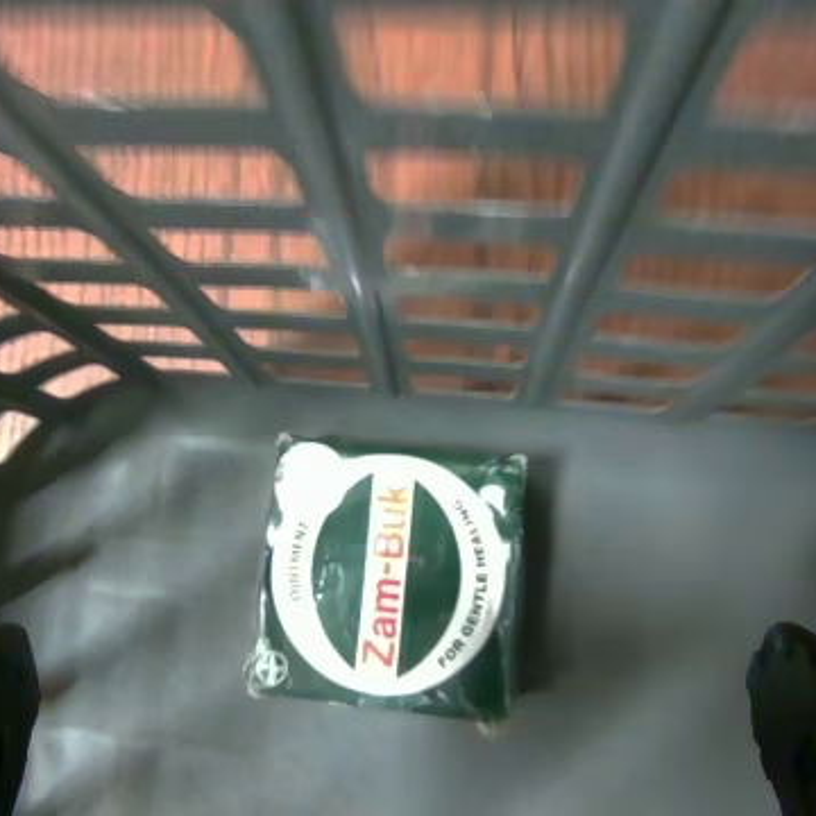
The camera sees the dark green ointment box at a depth of 18 centimeters.
Width-wise, the dark green ointment box comes in at 6 centimeters.
